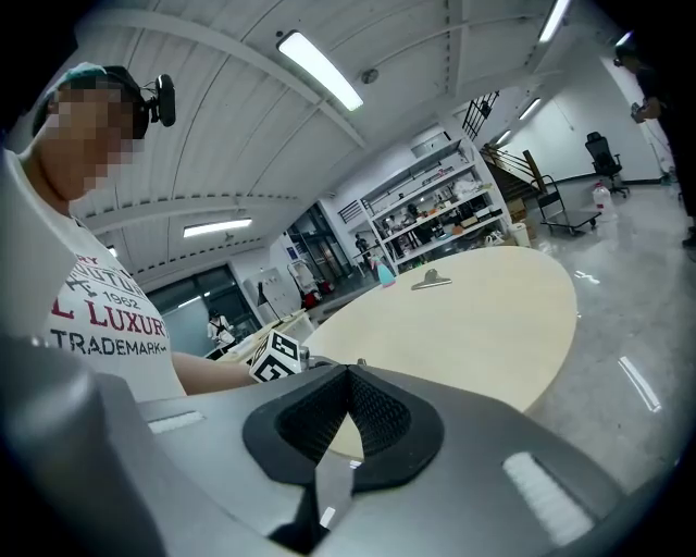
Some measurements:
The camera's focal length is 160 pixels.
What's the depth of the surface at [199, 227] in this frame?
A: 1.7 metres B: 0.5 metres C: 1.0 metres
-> A
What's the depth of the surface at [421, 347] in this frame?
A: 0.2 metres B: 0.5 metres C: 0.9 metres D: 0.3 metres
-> D
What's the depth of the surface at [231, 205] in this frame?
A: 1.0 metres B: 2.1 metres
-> B
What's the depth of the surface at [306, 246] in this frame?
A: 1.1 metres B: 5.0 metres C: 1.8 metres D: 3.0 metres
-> B
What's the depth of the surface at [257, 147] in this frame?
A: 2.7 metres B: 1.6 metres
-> B
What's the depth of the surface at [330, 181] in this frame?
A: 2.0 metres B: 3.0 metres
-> B
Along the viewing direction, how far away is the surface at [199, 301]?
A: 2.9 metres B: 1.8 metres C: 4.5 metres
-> A
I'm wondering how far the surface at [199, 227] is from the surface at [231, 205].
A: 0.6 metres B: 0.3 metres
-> A
